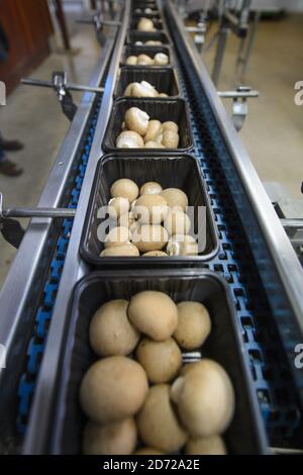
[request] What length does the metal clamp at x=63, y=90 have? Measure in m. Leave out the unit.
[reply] 0.128
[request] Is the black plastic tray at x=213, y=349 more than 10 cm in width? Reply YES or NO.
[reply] YES
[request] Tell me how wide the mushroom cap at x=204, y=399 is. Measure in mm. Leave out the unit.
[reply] 40
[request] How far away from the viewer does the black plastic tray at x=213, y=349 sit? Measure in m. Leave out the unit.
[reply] 0.263
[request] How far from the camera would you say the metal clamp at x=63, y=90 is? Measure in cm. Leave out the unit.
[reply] 51.6
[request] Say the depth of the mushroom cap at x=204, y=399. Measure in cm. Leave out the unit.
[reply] 21.3
